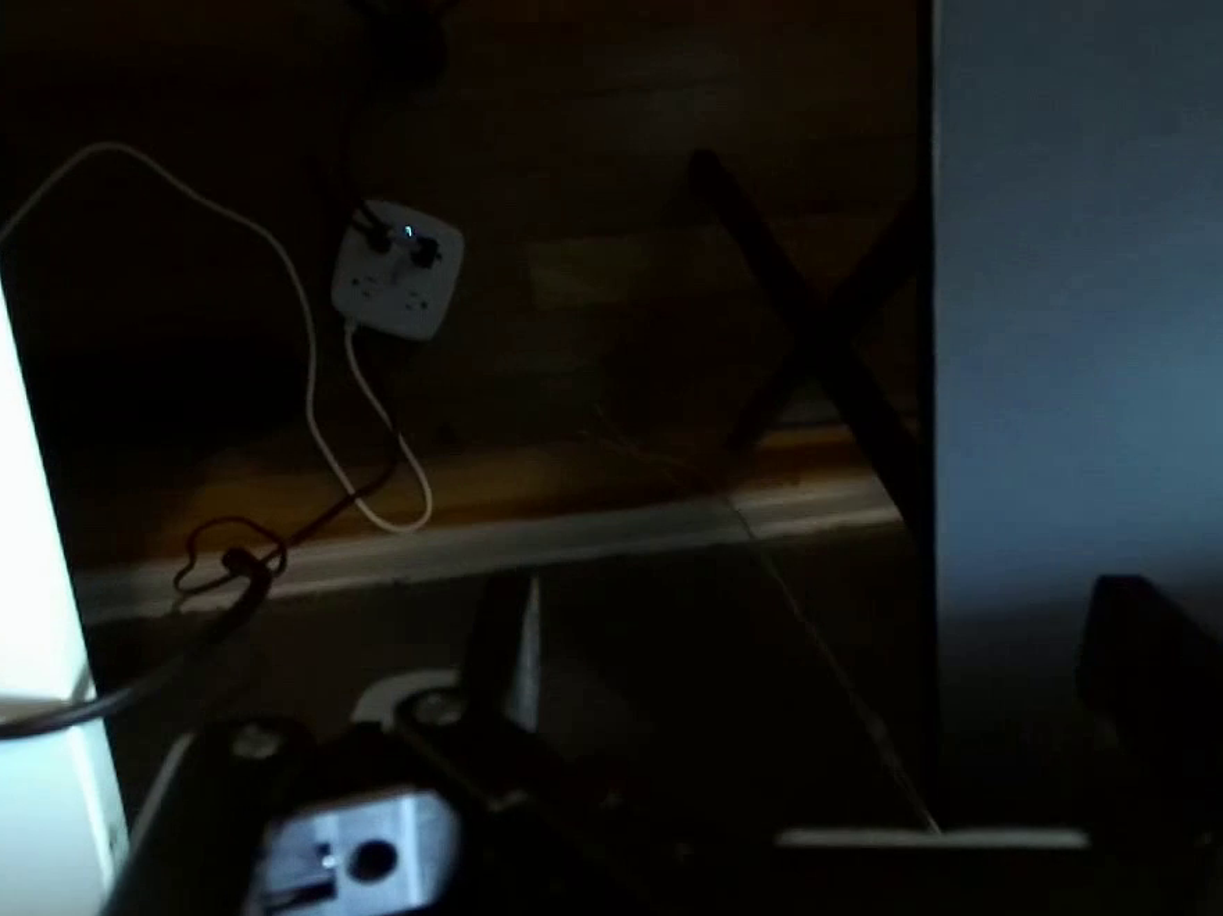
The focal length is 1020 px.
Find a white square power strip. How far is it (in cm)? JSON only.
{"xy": [392, 293], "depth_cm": 90.1}
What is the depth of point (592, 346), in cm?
96.1
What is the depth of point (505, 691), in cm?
12.5
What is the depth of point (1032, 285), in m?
0.320
